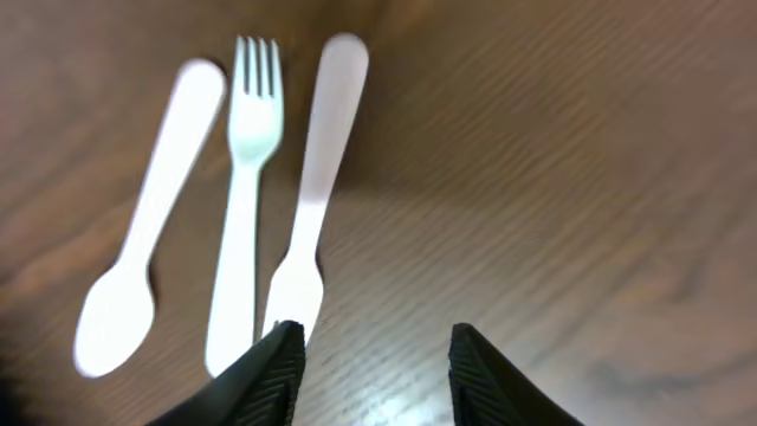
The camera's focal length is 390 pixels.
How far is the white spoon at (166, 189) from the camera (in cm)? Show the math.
Physical span ≈ 17.1 cm
Edge pixels: (91, 378), (216, 66)
Apparent span = √((216 - 91)² + (378 - 66)²) = 336 px
Depth = focal length × physical span / apparent span = 390 × 17.1 / 336 = 19.8 cm
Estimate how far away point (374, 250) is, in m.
0.184
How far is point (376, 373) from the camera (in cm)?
18.6
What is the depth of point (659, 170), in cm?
17.4
